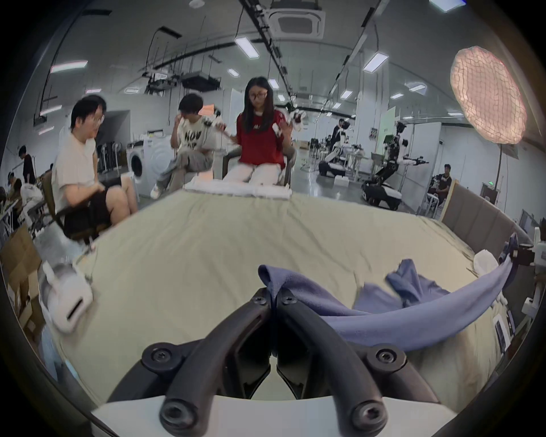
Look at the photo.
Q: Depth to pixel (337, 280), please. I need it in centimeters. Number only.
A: 38
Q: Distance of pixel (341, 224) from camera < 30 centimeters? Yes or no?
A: No.
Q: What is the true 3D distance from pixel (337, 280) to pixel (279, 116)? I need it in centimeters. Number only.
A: 109
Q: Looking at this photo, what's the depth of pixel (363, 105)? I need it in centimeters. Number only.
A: 414
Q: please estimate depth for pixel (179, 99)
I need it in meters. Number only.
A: 4.81
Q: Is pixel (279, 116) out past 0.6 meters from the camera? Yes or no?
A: Yes.
